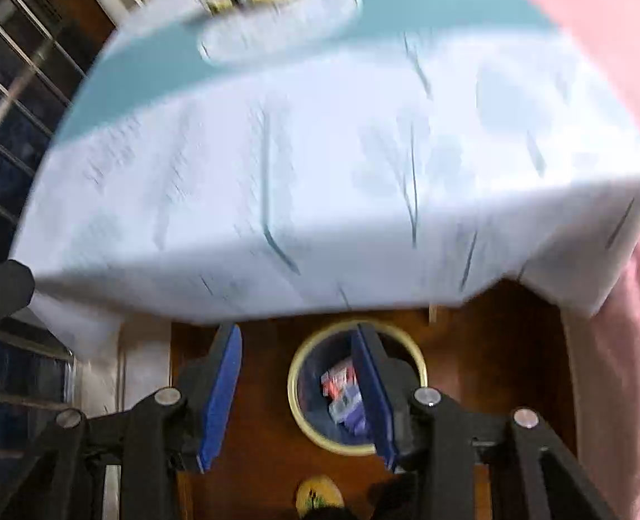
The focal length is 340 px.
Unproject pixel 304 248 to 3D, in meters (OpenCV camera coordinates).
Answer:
(-0.010, -0.007, 0.218)

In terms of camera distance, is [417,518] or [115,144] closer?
[417,518]

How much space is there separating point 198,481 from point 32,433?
47.1cm

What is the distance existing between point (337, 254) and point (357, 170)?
0.189 ft

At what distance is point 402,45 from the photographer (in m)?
0.252

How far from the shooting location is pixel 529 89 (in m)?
0.205

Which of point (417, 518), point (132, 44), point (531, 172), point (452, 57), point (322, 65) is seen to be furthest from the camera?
point (132, 44)

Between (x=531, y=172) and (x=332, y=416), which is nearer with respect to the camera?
(x=531, y=172)

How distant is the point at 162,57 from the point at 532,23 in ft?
1.450

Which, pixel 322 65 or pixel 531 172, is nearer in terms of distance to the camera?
pixel 531 172

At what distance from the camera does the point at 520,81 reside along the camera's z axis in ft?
0.687

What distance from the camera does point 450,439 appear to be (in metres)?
0.065

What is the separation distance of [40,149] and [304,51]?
661 mm

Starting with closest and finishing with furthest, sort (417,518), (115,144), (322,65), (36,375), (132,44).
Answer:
(417,518)
(322,65)
(115,144)
(132,44)
(36,375)

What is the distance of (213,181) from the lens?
23.9cm

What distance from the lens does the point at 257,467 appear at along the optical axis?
0.746 metres

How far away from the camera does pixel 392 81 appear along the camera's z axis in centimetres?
23.7

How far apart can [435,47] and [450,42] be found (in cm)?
1.7

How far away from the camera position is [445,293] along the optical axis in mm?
320

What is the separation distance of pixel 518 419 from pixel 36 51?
981 millimetres

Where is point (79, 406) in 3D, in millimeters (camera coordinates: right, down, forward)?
(-515, 331, 558)

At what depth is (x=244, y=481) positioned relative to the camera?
737 millimetres

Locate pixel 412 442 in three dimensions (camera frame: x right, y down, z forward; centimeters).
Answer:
(2.3, 4.3, 7.1)
